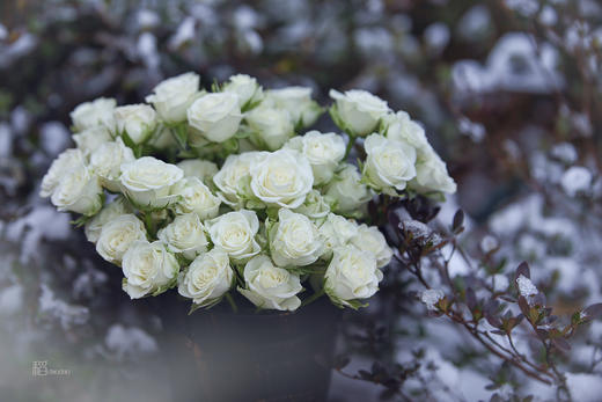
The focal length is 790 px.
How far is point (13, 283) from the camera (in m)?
0.864
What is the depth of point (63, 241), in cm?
87.2
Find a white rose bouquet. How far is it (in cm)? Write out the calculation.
Pixel: (241, 191)
Opposite edges: (43, 184), (453, 191)
Span in pixels = √((453 - 43)² + (191 - 184)²) = 410 px
Actual span ≈ 32.3 cm
Distance = focal length × actual span / span in pixels = 790 × 32.3 / 410 = 62.2 cm
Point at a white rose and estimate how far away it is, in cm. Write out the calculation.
Pixel: (270, 285)
Opposite edges: (244, 268), (300, 305)
Span in pixels = √((300 - 244)² + (305 - 268)²) = 67 px
Actual span ≈ 4.9 cm
Distance = focal length × actual span / span in pixels = 790 × 4.9 / 67 = 57.8 cm
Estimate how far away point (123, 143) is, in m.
0.634
